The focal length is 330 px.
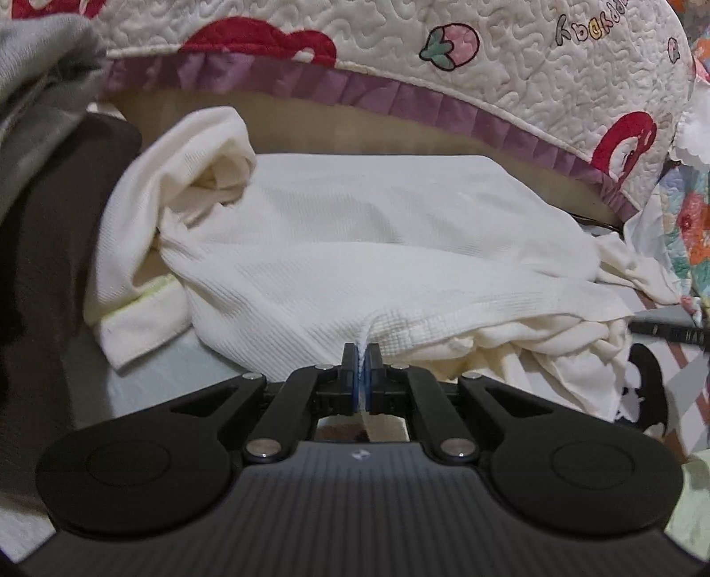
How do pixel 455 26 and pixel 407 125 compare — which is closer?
pixel 455 26

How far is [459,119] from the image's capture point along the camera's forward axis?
39.4cm

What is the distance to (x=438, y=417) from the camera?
0.072 meters

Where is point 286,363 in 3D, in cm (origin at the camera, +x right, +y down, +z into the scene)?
(-4.1, 4.9, 18.2)

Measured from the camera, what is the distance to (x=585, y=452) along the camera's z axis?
0.167ft

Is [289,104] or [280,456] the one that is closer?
[280,456]

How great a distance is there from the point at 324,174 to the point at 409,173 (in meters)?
0.103

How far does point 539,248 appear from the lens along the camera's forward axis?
13.78 inches

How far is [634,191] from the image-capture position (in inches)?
21.44

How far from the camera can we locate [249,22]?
0.839 feet

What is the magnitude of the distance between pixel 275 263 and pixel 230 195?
0.097 m

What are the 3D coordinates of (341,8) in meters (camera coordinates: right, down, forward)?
(-0.018, -0.291, 0.273)

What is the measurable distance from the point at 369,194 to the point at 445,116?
190 mm

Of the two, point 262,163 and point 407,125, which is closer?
point 262,163

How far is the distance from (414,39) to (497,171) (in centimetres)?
20.7

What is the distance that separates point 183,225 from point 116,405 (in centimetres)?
14.3

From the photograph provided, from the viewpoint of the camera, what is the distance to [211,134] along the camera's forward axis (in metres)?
0.240

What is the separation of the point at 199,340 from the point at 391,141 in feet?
1.108

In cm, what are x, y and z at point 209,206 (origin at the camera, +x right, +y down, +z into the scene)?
(-12.4, -5.9, 25.3)

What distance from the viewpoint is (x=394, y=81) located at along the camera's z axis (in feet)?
1.143

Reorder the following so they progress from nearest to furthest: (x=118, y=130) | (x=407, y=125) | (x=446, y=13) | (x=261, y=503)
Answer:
(x=261, y=503)
(x=118, y=130)
(x=446, y=13)
(x=407, y=125)

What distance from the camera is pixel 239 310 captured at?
0.196 m

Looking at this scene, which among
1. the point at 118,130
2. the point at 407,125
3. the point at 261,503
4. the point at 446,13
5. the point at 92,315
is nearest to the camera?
the point at 261,503
